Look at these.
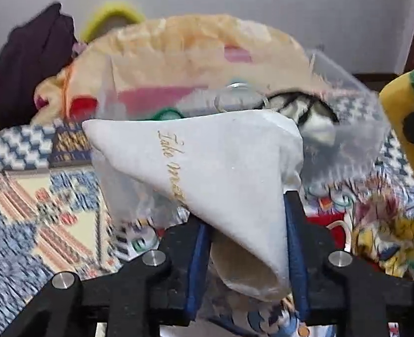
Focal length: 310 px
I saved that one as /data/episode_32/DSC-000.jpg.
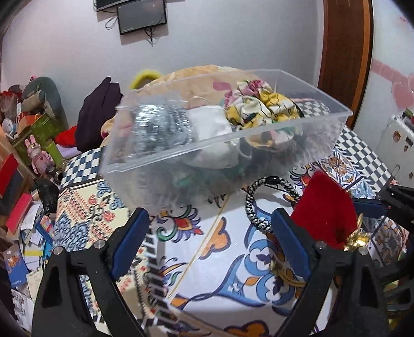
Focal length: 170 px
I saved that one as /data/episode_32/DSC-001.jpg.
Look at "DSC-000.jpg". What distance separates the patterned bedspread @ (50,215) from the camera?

24.3 centimeters

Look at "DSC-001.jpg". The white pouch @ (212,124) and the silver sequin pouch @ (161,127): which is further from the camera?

the white pouch

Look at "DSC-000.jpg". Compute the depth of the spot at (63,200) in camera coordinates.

25.6 centimeters

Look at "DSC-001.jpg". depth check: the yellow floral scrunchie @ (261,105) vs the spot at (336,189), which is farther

the yellow floral scrunchie @ (261,105)

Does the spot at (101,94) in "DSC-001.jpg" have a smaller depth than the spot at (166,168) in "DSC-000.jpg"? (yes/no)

no

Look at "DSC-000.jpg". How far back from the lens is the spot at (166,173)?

10.5 centimeters

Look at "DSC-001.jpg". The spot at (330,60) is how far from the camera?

131.8 centimeters

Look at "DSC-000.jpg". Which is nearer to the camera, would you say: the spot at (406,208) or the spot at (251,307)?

the spot at (251,307)

